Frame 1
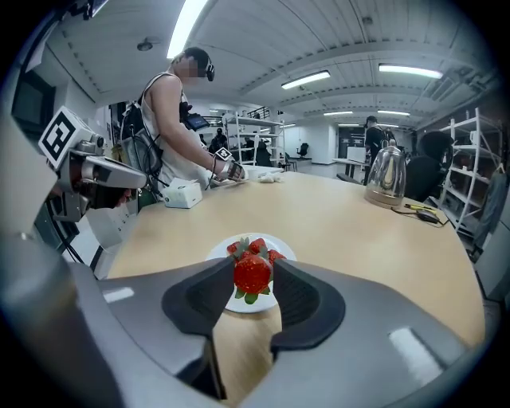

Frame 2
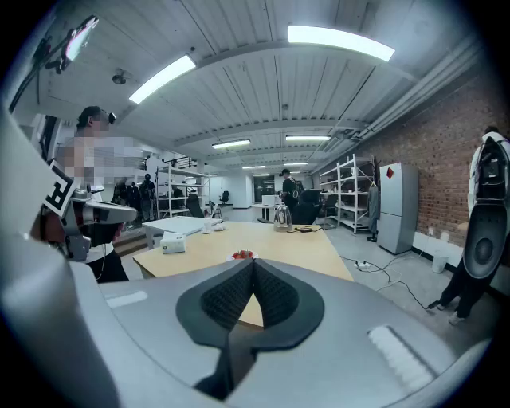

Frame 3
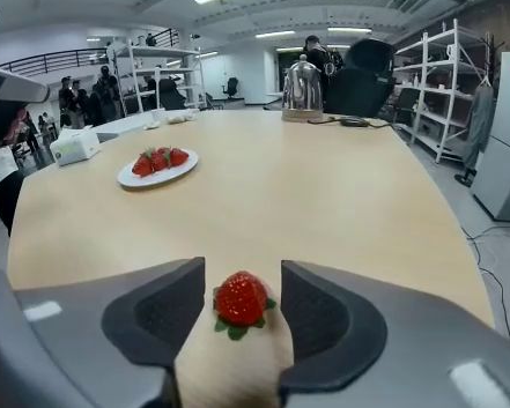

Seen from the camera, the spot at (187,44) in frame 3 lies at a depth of three hundred six centimetres.
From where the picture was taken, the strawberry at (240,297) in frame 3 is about ten centimetres away.
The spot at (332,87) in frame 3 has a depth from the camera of sixty-two centimetres.
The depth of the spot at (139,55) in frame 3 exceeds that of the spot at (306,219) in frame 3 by one hundred ninety-two centimetres.
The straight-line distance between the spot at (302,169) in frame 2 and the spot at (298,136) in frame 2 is two hundred forty-seven centimetres.
